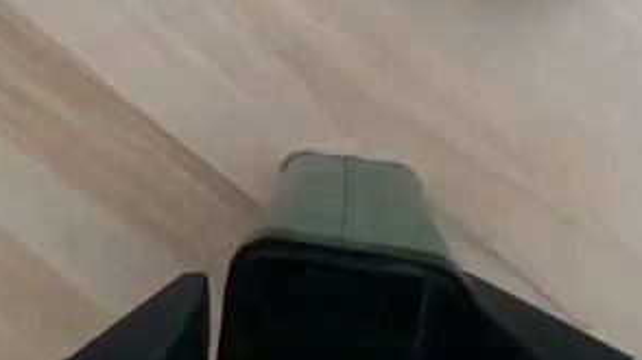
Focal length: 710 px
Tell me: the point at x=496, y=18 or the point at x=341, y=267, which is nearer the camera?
The point at x=341, y=267.
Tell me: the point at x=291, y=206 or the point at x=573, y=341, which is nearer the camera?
The point at x=573, y=341.
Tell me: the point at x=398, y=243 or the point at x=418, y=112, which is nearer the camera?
The point at x=398, y=243.
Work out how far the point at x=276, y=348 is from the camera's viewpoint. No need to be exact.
90 millimeters.
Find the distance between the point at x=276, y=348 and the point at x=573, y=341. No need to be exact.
35 millimeters.
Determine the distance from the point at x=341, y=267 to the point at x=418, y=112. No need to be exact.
83 millimeters.
